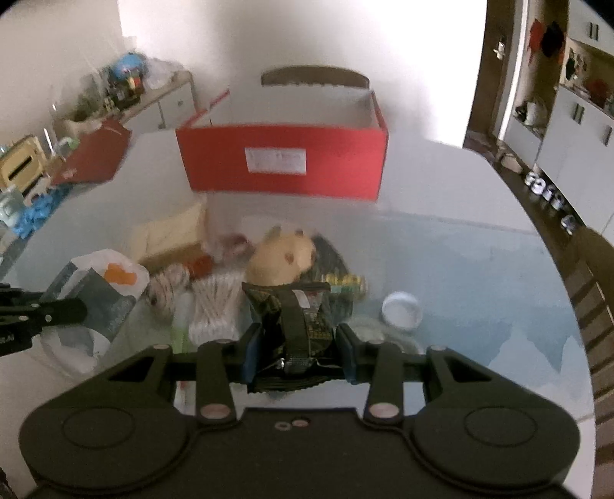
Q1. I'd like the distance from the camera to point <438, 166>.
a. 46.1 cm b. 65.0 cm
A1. a.

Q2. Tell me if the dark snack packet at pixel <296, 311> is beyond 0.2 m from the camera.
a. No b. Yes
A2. a.

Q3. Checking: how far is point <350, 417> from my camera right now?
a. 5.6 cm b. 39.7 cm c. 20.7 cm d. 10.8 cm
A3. a.

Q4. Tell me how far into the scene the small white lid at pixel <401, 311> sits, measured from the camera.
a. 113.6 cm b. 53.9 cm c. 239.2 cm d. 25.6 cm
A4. d.

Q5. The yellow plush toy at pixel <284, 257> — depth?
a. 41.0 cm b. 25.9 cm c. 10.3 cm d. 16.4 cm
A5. b.

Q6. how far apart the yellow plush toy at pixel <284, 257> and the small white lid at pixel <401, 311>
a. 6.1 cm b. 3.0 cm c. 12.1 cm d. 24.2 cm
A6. c.

